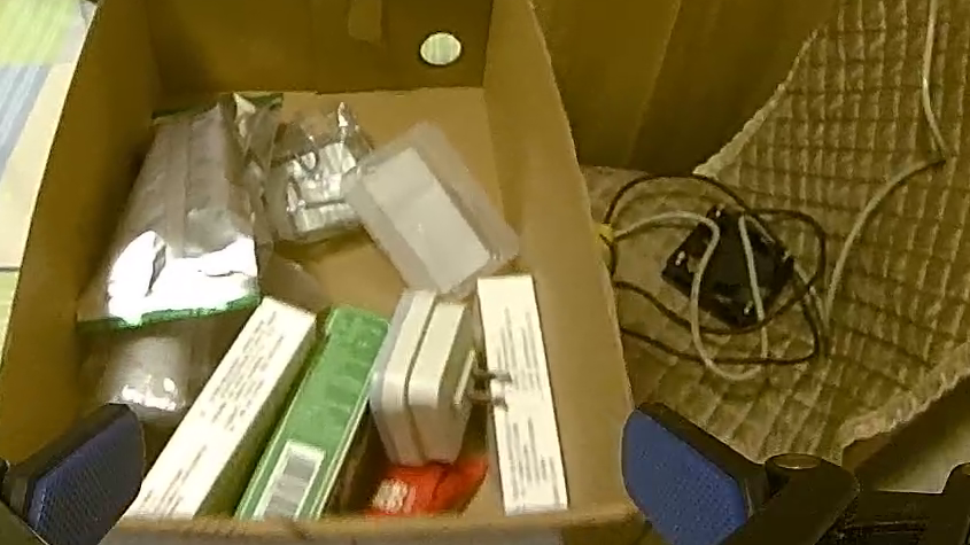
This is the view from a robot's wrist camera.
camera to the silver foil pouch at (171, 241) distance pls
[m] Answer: 0.372 meters
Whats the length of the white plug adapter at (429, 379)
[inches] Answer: 3.0 inches
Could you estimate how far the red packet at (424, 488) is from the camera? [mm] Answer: 362 millimeters
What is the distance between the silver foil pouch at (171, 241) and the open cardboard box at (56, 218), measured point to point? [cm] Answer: 5.5 centimeters
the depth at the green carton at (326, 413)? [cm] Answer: 34.2 centimeters
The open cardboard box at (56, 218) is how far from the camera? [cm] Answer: 33.8 centimeters
